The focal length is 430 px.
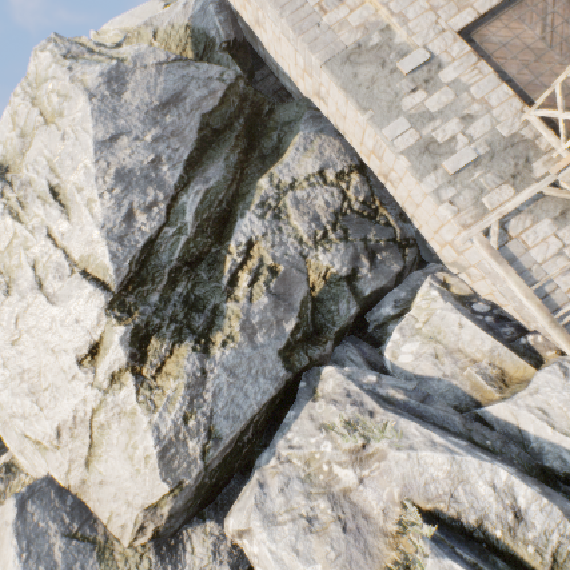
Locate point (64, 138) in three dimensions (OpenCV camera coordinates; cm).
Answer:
(-592, -395, 1098)

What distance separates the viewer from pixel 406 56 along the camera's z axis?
10.4m

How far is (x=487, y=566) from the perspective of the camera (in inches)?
254

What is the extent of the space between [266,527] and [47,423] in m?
5.90

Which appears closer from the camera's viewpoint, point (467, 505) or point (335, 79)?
point (467, 505)

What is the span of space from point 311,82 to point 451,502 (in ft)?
33.8

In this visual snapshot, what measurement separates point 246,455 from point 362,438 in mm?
3051

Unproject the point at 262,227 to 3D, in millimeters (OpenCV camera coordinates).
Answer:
(-595, -1444, 10580)

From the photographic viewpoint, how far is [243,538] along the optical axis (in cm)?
840

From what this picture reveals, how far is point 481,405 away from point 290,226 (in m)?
5.73

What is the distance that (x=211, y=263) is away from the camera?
10.3m

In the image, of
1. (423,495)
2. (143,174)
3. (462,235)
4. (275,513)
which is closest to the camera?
(423,495)

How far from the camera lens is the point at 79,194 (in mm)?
10077

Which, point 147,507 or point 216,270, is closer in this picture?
point 147,507

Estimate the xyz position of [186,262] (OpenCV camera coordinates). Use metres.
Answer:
(-2.39, -0.56, 10.06)

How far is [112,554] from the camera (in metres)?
9.05

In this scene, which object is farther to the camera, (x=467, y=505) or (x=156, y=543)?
(x=156, y=543)

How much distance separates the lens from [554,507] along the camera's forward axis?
21.8 ft

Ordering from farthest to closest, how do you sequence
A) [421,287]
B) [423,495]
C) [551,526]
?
[421,287] → [423,495] → [551,526]

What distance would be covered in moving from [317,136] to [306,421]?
24.9 feet

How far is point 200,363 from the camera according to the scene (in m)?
8.94

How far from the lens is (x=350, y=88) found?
34.1 ft

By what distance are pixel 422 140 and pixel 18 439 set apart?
1313 centimetres
